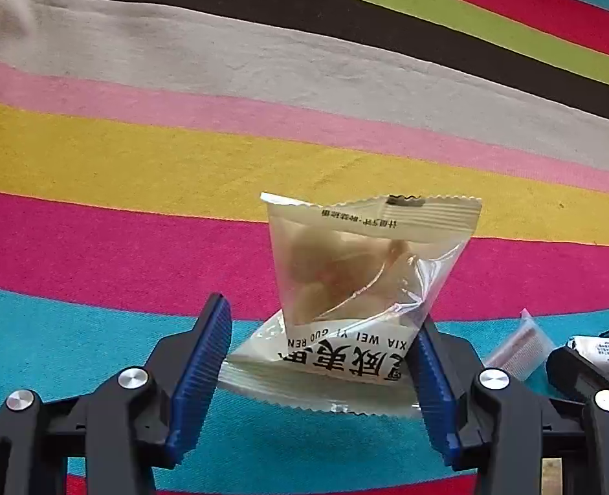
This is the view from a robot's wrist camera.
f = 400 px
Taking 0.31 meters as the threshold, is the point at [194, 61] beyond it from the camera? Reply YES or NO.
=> NO
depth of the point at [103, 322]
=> Around 0.133 meters
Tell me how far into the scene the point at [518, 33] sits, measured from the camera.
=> Around 0.268 meters
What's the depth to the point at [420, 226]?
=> Around 0.107 meters
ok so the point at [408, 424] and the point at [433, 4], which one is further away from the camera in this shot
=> The point at [433, 4]
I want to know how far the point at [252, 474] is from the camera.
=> Around 0.118 meters
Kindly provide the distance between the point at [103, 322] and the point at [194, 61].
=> Around 0.139 meters
